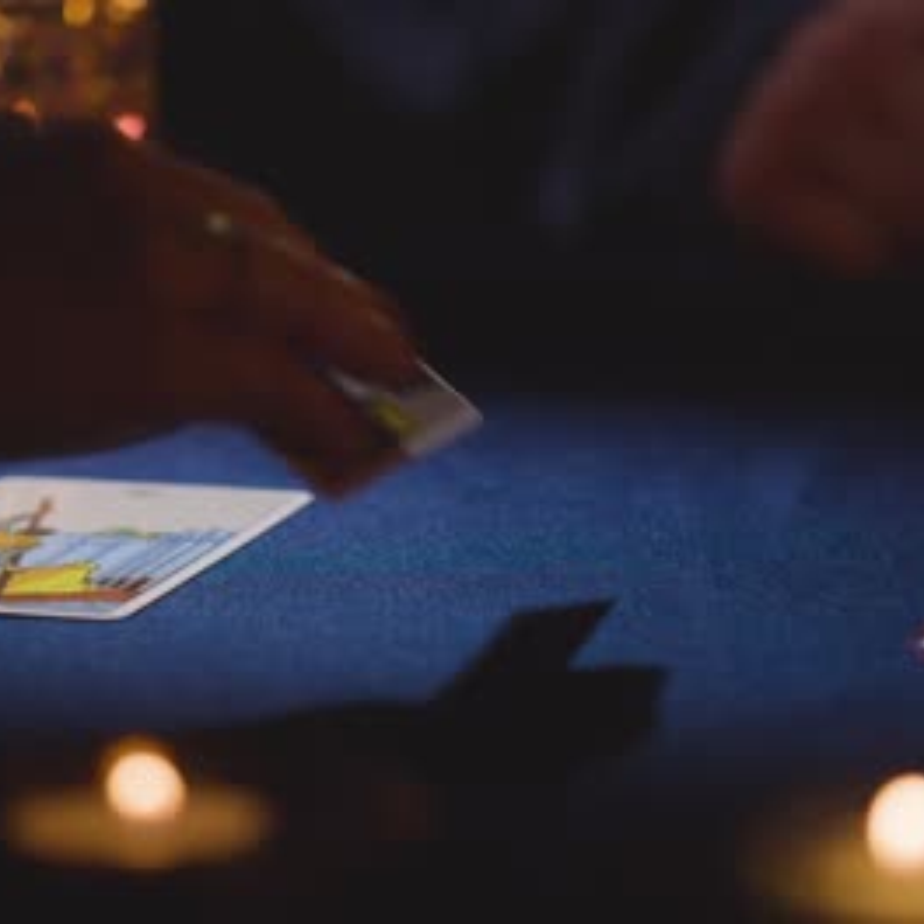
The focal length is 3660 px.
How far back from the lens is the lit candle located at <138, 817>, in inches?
Approximately 21.4 inches.
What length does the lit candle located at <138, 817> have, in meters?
It measures roughly 0.039 meters.
